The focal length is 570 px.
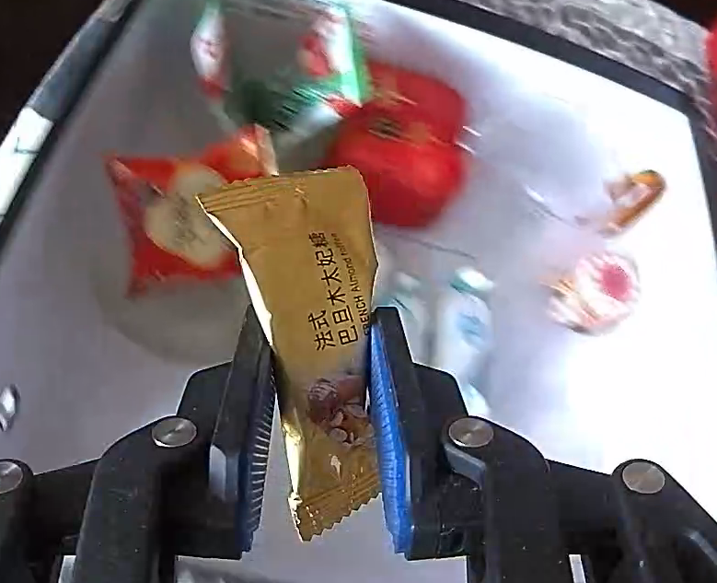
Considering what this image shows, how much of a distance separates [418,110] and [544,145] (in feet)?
0.311

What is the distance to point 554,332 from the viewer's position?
34.9 centimetres

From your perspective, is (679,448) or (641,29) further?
(641,29)

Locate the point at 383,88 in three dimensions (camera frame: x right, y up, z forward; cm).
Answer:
(1.5, 11.4, 30.6)

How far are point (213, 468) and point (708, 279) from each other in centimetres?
29.1

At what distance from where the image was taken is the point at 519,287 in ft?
1.149

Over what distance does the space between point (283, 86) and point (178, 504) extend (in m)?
0.247

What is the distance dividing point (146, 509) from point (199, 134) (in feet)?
0.735

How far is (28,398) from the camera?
234 mm

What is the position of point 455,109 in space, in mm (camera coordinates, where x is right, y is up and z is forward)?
(58, 105, 317)

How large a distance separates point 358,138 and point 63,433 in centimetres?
21.9

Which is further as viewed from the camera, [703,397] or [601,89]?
[601,89]

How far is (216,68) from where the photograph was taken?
0.247 m

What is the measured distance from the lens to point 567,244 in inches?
14.35

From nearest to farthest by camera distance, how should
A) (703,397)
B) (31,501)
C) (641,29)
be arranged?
(31,501), (703,397), (641,29)

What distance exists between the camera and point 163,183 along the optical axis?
0.224m

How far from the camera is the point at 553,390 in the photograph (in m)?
0.336

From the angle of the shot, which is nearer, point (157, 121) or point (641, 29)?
point (157, 121)

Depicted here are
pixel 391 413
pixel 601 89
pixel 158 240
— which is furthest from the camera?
pixel 601 89

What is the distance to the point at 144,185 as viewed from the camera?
8.78 inches

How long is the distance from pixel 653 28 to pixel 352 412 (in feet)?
2.020

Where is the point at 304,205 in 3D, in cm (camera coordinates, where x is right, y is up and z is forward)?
(-1.2, 1.9, 12.3)

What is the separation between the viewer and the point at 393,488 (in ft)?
0.272
